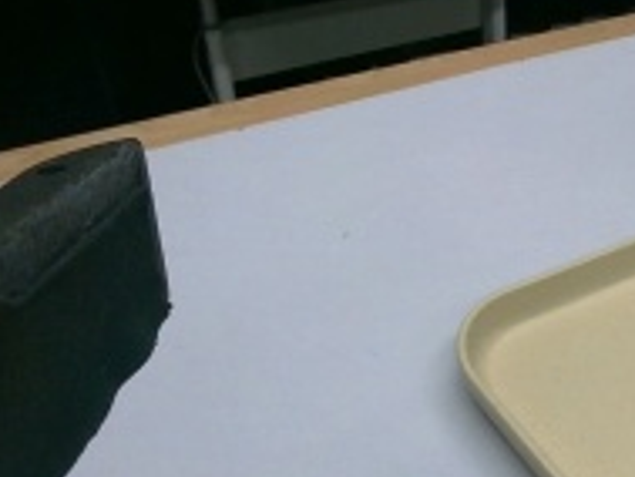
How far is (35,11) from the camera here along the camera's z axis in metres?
1.638

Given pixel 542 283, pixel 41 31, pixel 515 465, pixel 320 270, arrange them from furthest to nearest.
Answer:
pixel 41 31 → pixel 320 270 → pixel 542 283 → pixel 515 465

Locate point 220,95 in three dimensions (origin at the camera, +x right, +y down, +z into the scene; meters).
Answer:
(-0.220, -0.338, 1.771)

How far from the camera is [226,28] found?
174.9 centimetres

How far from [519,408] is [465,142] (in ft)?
0.659

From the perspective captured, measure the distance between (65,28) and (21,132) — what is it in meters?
0.256

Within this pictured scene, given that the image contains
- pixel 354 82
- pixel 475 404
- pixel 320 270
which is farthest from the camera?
pixel 354 82

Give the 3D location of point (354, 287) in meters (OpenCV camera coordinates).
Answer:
(0.016, 0.019, 0.294)

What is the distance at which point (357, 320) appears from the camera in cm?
27.6

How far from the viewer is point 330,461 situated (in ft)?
0.728

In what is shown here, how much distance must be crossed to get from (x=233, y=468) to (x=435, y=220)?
0.487 ft

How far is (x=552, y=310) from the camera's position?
0.839 ft

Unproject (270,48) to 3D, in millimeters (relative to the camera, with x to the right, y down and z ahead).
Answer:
(-107, -458, 1782)

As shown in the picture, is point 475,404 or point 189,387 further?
point 189,387

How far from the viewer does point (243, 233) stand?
13.46 inches

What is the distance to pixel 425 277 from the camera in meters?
0.293

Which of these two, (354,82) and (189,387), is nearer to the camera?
(189,387)

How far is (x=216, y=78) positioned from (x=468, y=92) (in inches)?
53.61

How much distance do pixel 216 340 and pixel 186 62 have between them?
1595 mm

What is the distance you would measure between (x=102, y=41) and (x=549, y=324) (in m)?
1.603

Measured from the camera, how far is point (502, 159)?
14.52 inches

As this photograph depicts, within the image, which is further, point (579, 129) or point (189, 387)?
point (579, 129)

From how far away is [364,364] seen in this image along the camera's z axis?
10.02 inches
